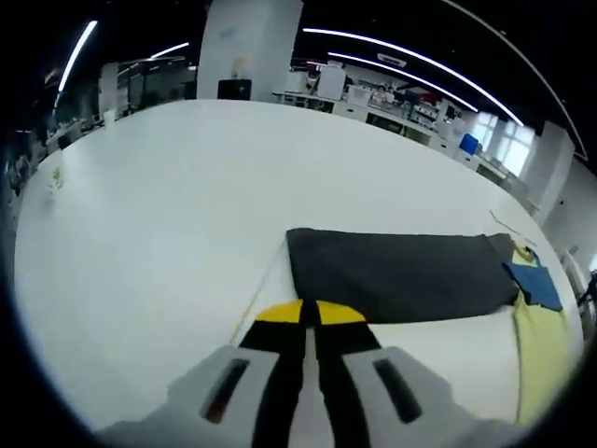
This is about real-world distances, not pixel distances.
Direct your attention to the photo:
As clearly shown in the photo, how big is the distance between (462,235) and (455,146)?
2.383 m

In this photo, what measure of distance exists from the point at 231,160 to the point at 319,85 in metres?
2.126

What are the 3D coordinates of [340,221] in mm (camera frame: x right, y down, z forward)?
(35, 2, 206)

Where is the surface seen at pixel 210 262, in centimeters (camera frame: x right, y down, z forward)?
(-7.6, 3.4, 13.8)

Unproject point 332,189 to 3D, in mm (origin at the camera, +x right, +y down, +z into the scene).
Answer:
(33, -40, 258)

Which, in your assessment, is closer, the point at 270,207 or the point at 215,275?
the point at 215,275

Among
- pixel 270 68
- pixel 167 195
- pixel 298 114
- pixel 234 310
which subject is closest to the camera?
pixel 234 310

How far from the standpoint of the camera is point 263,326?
0.082 metres

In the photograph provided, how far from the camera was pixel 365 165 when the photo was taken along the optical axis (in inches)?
14.07

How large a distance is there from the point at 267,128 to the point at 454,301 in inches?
20.20

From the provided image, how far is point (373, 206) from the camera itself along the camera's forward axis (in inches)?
9.57

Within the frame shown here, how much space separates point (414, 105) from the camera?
185.19 inches

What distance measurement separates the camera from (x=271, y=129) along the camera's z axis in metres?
0.463

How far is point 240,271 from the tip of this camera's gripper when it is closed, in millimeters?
52

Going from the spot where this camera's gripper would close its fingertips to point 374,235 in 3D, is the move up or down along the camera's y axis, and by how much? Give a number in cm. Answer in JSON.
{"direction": "up", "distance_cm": 3.4}

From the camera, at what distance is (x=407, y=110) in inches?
189.07

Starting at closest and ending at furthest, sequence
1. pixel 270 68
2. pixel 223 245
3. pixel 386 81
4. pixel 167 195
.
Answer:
1. pixel 223 245
2. pixel 167 195
3. pixel 270 68
4. pixel 386 81

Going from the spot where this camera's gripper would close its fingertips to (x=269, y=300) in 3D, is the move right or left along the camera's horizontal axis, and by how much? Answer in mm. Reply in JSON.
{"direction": "left", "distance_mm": 24}

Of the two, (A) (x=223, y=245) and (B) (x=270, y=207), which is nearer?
(A) (x=223, y=245)

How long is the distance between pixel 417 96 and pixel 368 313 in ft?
22.373

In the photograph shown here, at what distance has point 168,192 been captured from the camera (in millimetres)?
195

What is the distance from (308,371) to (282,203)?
16.8cm

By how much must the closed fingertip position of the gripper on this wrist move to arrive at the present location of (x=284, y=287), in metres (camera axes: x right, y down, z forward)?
(-0.014, -0.002, 0.011)

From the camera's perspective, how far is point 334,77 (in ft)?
5.785

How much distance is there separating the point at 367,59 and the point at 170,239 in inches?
267.66

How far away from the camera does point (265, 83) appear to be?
2.032 meters

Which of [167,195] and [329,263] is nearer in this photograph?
[329,263]
